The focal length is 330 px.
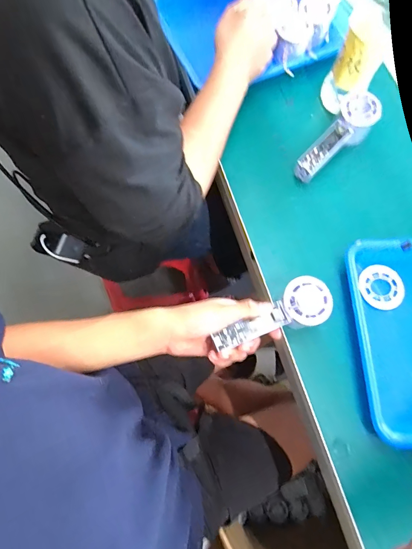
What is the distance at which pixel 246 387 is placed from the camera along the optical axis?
0.809 meters

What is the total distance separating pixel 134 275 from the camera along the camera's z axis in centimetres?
67.4

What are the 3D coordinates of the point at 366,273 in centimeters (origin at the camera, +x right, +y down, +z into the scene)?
(22.1, -0.1, 45.0)

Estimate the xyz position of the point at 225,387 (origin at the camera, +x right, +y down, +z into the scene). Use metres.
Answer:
(0.050, 0.284, 0.821)

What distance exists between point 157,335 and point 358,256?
0.970ft

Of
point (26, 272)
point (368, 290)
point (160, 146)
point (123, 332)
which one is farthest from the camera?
point (26, 272)

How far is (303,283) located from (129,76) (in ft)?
0.918

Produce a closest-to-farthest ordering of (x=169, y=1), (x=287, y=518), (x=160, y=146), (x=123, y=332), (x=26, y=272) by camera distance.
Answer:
(x=160, y=146)
(x=123, y=332)
(x=169, y=1)
(x=287, y=518)
(x=26, y=272)

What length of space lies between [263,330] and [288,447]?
1.185ft

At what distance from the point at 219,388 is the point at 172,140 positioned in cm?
64.7

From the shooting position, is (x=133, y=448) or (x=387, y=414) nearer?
(x=133, y=448)

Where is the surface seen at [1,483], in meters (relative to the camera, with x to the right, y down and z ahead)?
(-0.127, 0.130, 0.203)

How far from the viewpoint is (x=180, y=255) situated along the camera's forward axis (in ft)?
2.194

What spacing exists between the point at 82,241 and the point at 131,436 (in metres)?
0.382

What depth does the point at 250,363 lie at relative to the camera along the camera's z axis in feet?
3.312

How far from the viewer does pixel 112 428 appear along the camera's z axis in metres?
0.321

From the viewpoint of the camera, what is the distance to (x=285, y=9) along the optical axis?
0.524 m

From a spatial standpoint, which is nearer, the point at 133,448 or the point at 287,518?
the point at 133,448

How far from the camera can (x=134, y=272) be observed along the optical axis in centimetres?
66.6

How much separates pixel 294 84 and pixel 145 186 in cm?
37.2

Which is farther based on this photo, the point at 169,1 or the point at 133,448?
the point at 169,1

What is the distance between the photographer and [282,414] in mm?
660

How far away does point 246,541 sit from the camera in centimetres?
81.5
